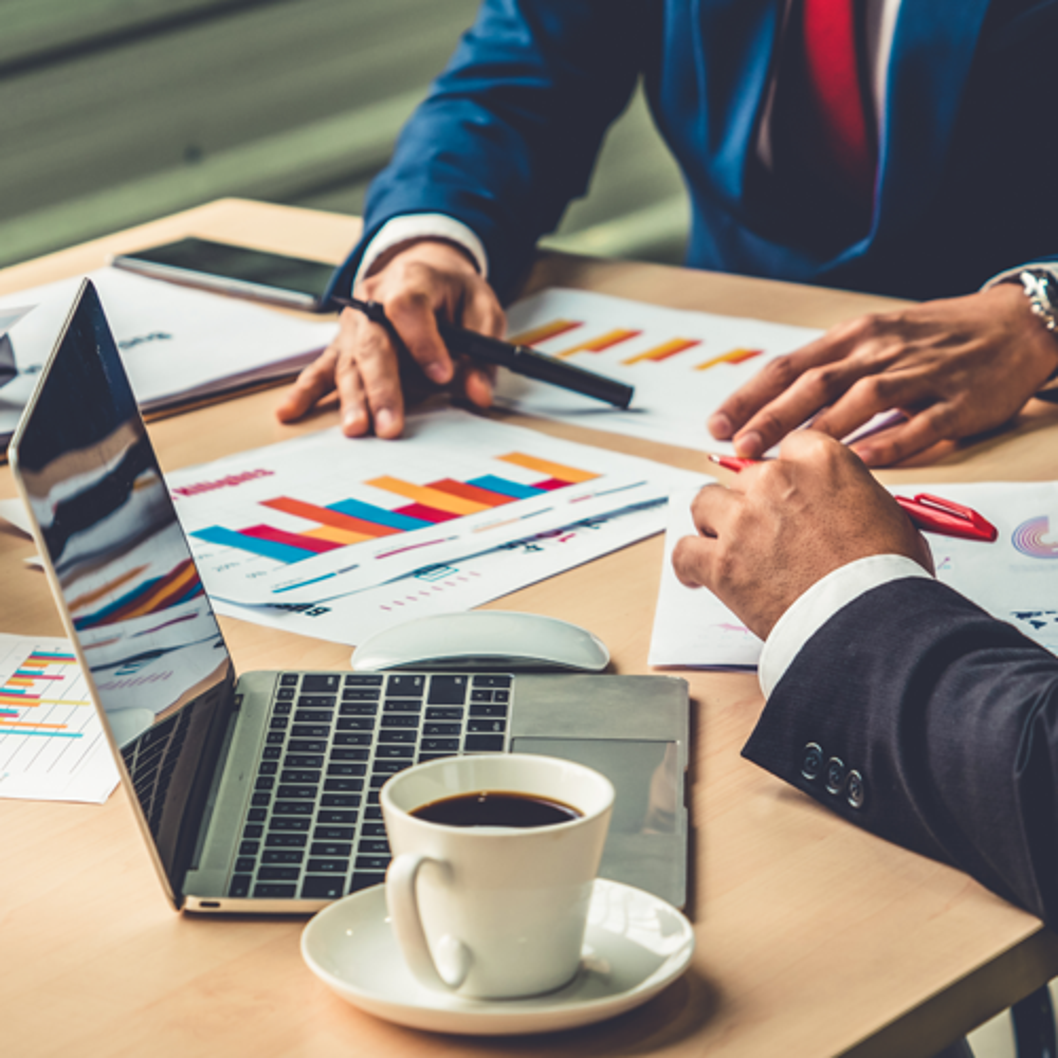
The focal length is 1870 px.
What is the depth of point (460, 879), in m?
0.59
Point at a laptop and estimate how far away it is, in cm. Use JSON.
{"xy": [284, 733], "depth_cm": 72.9}
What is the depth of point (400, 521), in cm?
90.3
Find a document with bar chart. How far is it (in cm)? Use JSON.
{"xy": [392, 502], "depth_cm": 92.5}
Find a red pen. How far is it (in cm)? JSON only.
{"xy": [915, 508], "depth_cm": 82.8}
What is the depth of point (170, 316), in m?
1.19
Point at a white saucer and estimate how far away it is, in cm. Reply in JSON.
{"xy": [597, 993], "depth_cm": 60.7}
